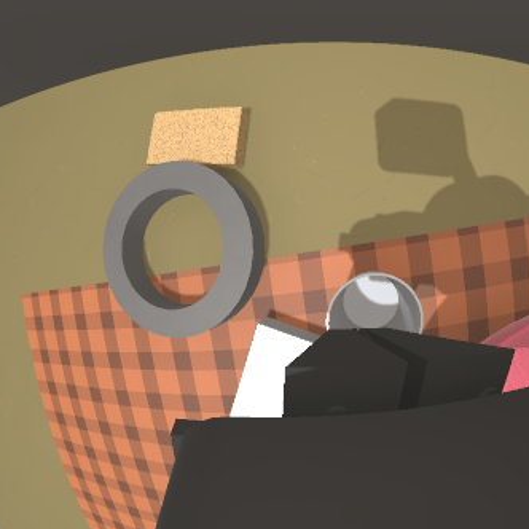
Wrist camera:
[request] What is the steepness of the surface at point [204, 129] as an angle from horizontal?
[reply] approximately 0°
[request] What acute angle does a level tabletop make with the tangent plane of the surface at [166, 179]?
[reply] approximately 1°
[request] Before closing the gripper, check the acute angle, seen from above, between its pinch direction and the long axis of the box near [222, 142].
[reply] approximately 5°
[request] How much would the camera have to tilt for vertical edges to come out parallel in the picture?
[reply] approximately 74°
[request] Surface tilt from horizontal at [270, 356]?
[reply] approximately 0°
